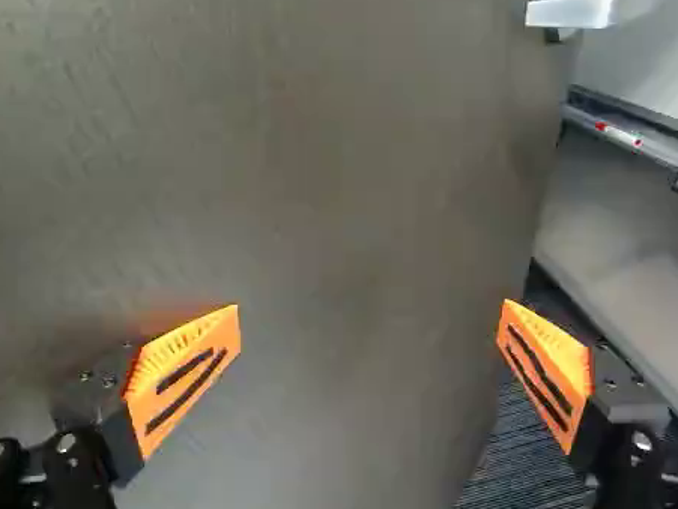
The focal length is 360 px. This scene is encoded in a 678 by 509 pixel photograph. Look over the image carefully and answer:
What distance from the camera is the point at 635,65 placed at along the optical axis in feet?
2.416

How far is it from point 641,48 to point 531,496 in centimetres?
104.3

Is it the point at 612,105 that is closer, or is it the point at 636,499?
the point at 636,499

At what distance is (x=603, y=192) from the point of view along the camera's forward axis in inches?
41.32

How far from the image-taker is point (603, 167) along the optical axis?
1024 millimetres

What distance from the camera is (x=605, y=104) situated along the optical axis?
830 mm

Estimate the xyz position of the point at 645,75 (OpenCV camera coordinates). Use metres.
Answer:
(0.671, -0.391, 0.719)

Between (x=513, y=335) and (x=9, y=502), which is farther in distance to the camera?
(x=513, y=335)

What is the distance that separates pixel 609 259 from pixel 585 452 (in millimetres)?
1230

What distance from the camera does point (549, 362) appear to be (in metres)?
0.134

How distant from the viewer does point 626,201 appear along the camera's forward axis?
97.0 centimetres

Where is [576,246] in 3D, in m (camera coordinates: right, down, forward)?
(0.830, -0.027, 1.215)

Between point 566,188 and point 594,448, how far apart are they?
1346 millimetres

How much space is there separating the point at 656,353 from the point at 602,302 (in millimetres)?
208

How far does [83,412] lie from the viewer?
0.110 meters

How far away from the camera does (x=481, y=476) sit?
89.5 cm

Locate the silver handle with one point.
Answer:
(591, 5)

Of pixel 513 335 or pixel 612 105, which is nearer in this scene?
pixel 513 335
